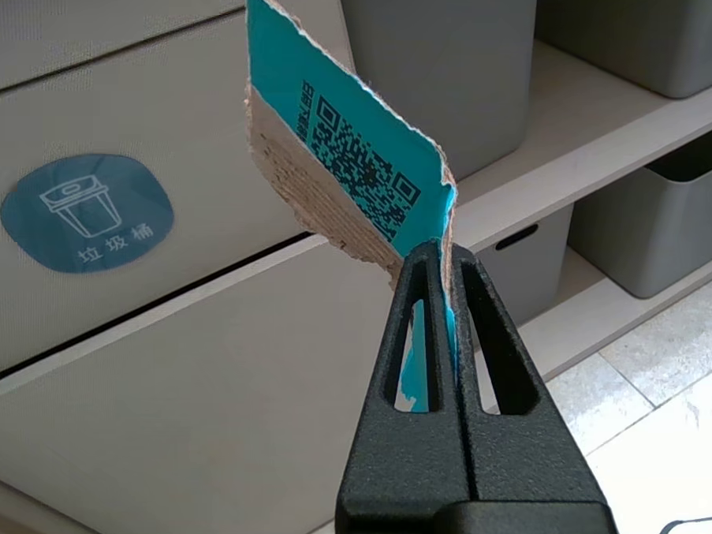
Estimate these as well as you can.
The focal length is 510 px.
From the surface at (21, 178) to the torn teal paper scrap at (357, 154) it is 29.0 centimetres.
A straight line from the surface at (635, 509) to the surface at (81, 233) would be 83.0 centimetres long.
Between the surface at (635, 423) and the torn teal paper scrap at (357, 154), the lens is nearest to the torn teal paper scrap at (357, 154).
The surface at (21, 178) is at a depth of 33.5 centimetres.
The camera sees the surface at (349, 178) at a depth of 14.2 centimetres.
